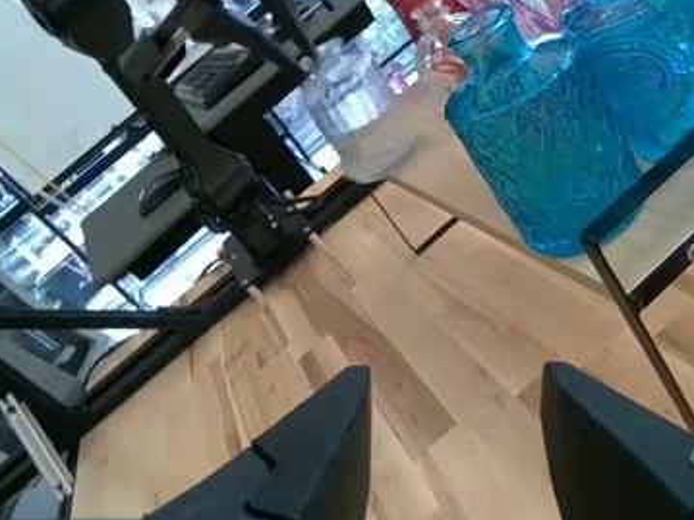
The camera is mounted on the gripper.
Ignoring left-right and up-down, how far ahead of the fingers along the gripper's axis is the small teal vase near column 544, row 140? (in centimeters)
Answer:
16.6 cm
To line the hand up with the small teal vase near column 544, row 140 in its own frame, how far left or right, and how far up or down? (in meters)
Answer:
right by 0.048 m, up by 0.020 m
